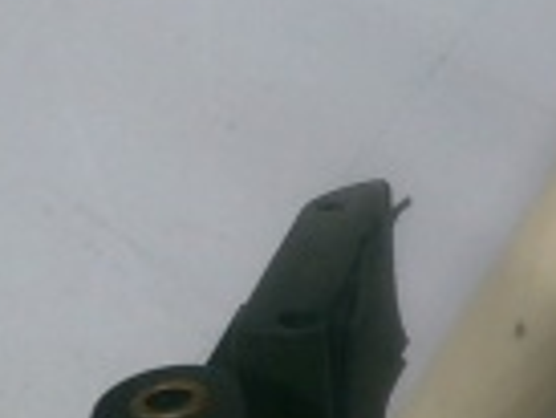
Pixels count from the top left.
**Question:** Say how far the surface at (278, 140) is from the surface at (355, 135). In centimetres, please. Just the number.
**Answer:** 1.5

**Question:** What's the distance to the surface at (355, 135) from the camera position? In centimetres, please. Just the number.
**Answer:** 17.6

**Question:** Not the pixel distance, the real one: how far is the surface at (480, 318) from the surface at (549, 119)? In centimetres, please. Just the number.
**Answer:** 5.5

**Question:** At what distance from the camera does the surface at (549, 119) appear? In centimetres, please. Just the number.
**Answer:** 16.6

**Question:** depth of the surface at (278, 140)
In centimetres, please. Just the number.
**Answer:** 18.0

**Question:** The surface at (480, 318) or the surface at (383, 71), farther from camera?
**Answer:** surface at (383, 71)

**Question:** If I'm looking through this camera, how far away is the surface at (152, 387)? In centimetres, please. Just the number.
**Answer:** 7.5

